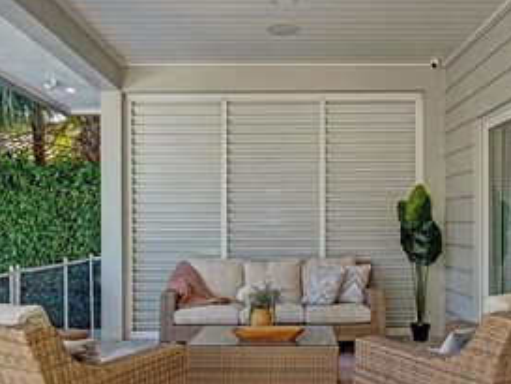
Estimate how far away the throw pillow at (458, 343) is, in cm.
238.9
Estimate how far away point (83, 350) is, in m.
2.29
